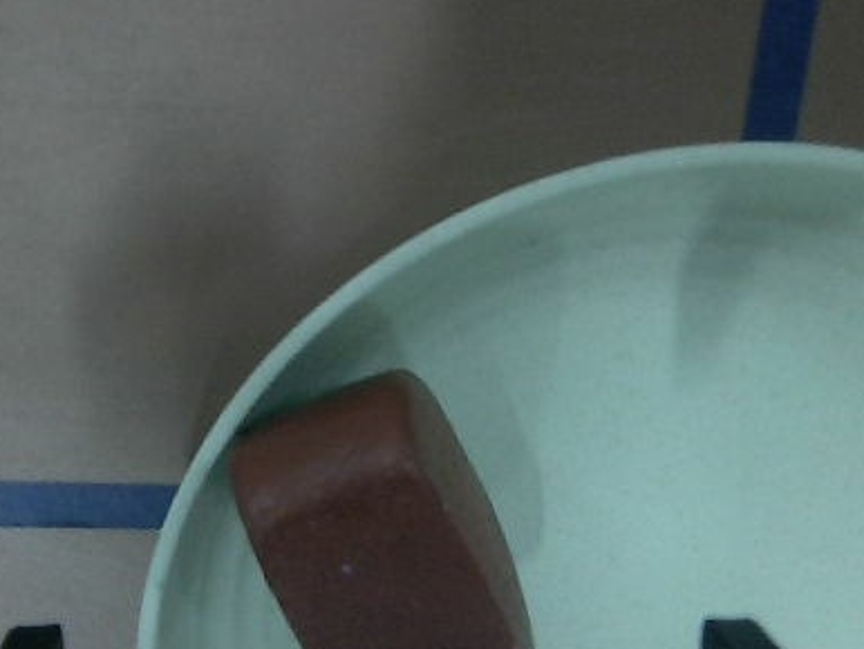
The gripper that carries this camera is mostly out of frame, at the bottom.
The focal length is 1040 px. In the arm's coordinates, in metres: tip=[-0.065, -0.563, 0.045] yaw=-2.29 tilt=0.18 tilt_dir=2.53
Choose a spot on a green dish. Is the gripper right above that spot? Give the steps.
Green dish: pixel (737, 408)
Spot straight below the gripper: (373, 637)
Error right in the picture ≈ 0.073 m
Error up in the picture ≈ 0.020 m
Picture right, in the arm's axes = (cos(yaw), sin(yaw)) = (cos(-2.29), sin(-2.29)) = (-0.659, -0.752)
Picture up, in the arm's axes = (-sin(yaw), cos(yaw)) = (0.752, -0.659)
Move = error right × picture right + error up × picture up = 0.073 × (-0.659, -0.752) + 0.020 × (0.752, -0.659) = (-0.033, -0.068) m
Target = tip + move = (-0.065, -0.563) + (-0.033, -0.068) = (-0.098, -0.631) m
Distance to move = √((-0.033)² + (-0.068)²) = 0.076 m
Lined up (within 0.02 m)? 0.076 ≥ 0.02, so no
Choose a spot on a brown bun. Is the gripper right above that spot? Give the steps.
Brown bun: pixel (386, 560)
Spot straight below the gripper: (373, 637)
Error right in the picture ≈ 0.002 m
Error up in the picture ≈ 0.015 m
Picture right, in the arm's axes = (cos(yaw), sin(yaw)) = (cos(-2.29), sin(-2.29)) = (-0.659, -0.752)
Picture up, in the arm's axes = (-sin(yaw), cos(yaw)) = (0.752, -0.659)
Move = error right × picture right + error up × picture up = 0.002 × (-0.659, -0.752) + 0.015 × (0.752, -0.659) = (0.010, -0.011) m
Target = tip + move = (-0.065, -0.563) + (0.010, -0.011) = (-0.055, -0.574) m
Distance to move = √(0.010² + (-0.011)²) = 0.015 m
Lined up (within 0.02 m)? 0.015 < 0.02, so yes
